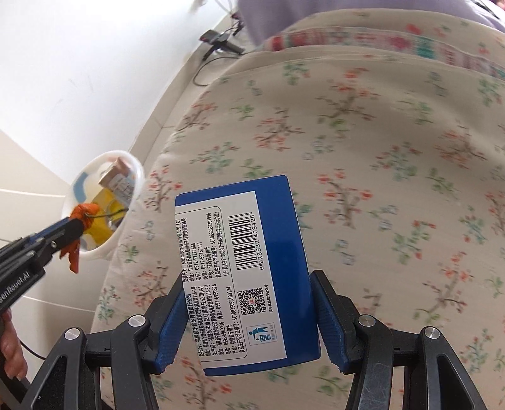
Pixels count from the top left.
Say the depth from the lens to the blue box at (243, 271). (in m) 0.095m
